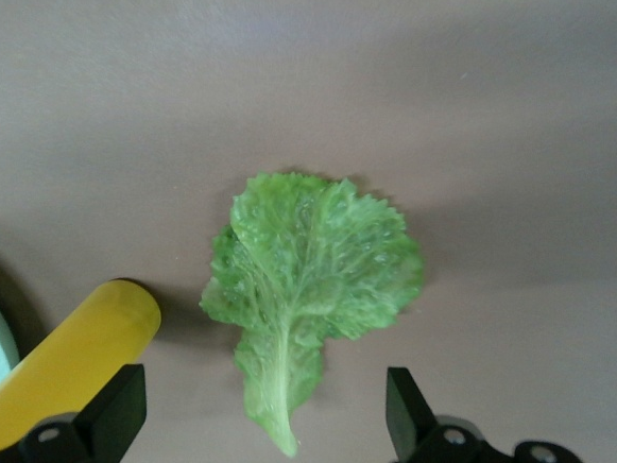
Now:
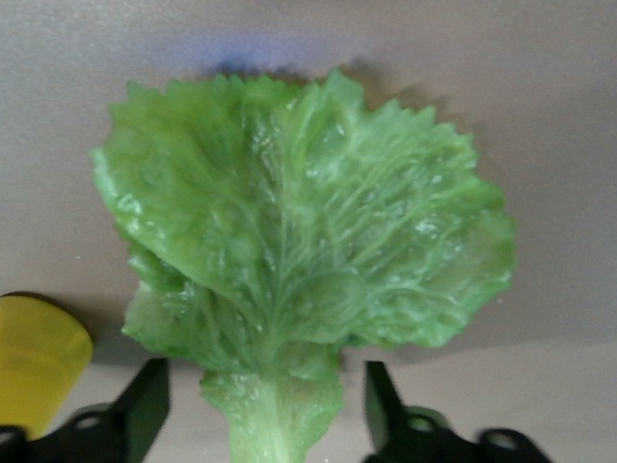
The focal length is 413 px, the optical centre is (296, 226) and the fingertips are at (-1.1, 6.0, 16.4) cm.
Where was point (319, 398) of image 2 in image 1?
[307, 367]
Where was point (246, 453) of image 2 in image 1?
[258, 400]
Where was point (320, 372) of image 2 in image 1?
[312, 343]
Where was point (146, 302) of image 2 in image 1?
[213, 290]
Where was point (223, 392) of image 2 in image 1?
[250, 353]
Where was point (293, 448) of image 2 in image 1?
[288, 398]
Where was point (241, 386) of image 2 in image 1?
[263, 348]
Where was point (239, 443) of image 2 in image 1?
[254, 392]
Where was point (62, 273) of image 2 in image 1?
[160, 268]
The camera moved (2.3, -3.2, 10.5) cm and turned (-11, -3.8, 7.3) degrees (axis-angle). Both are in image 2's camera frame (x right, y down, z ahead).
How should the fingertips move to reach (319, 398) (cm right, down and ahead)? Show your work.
In image 1: (307, 367)
Lens distortion: small
With the camera's turn undone = (307, 367) rotated by (11, 3.8, -7.3) degrees = (346, 280)
Disparity in y = 280 - 398 = -118 px
Pixels from centre = 280 - 226 = 54 px
Depth = (focal length * move down - pixels from centre * move ahead) / disparity = (413 * (-3.2) - 54 * 10.5) / (-118) = (-1321.6 - 567) / (-118) = -1888.6 / (-118) = 16.0 cm
Right of the camera = (x - centre x) * depth / focal length = (319 - 296) * 16.0 / 413 = 0.9 cm
Down from the camera = (y - centre y) * depth / focal length = (398 - 226) * 16.0 / 413 = 6.7 cm
From the fingertips = (right, down, depth) - fingertips = (0.9, 6.7, 16.0) - (-1.1, 6.0, 16.4) = (2.0, 0.7, -0.4) cm
Between the fingers? yes
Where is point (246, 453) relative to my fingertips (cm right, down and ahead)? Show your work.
In image 1: (258, 400)
Lens distortion: small
With the camera's turn undone = (258, 400) rotated by (11, 3.8, -7.3) degrees = (303, 314)
Disparity in y = 314 - 453 = -139 px
Pixels from centre = 314 - 226 = 88 px
Depth = (focal length * move down - pixels from centre * move ahead) / disparity = (413 * (-3.2) - 88 * 10.5) / (-139) = (-1321.6 - 924) / (-139) = -2245.6 / (-139) = 16.2 cm
Right of the camera ~ -2.0 cm
Down from the camera ~ 9.1 cm
From the fingertips = (right, down, depth) - fingertips = (-2.0, 9.1, 16.2) - (-1.1, 6.0, 16.4) = (-0.9, 3.1, -0.2) cm
Between the fingers? no
